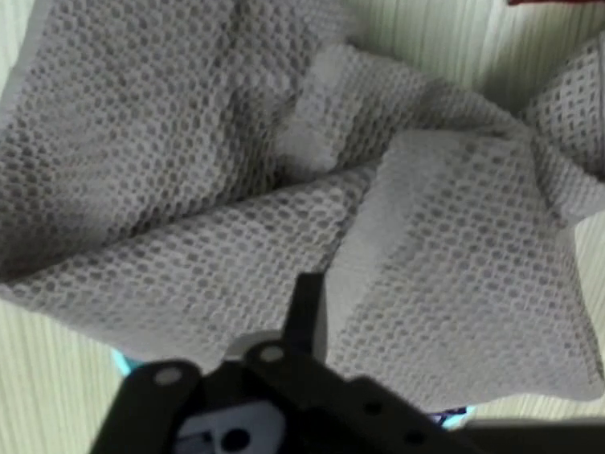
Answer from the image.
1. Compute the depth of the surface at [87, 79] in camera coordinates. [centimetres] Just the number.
24.3
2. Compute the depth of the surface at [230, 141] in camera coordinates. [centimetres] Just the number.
22.7
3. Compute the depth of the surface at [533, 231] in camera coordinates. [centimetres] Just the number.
19.6
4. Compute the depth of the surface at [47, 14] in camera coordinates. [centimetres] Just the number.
23.3
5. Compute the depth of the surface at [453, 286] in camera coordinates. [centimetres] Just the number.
21.0
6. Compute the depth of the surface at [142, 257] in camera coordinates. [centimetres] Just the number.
22.2
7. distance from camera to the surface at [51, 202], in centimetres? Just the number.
24.7
